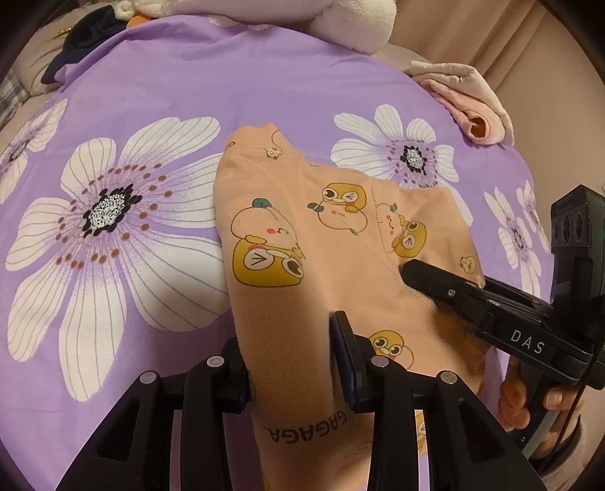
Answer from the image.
real distance the bed near (265,76) to the surface at (309,235)	0.28 m
the bed near (265,76) depth estimate	0.25 m
the surface at (347,148) depth	0.23 m
the surface at (280,382) depth	0.08 m
distance camera to the surface at (322,249)	0.14 m
spatial distance the surface at (280,382) to the surface at (501,305)	0.11 m
distance camera to the surface at (158,186)	0.15 m
